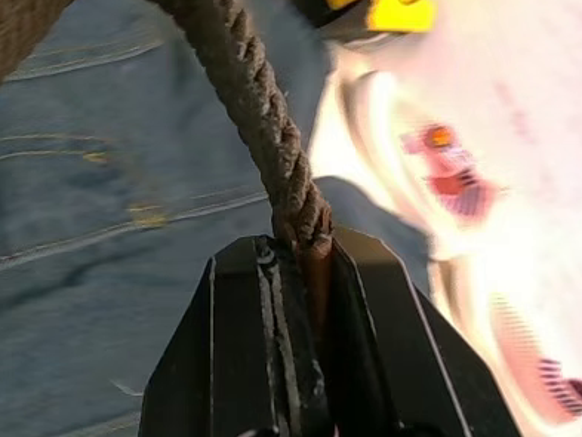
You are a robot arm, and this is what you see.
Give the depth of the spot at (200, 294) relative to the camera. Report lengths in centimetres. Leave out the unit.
7.2

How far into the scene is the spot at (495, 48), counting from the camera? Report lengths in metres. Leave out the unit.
0.576

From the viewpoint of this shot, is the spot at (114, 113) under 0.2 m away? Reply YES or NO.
NO

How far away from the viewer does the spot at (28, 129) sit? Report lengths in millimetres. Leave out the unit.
215

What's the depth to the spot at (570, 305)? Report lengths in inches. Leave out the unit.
22.3

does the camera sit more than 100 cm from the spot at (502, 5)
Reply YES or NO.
NO

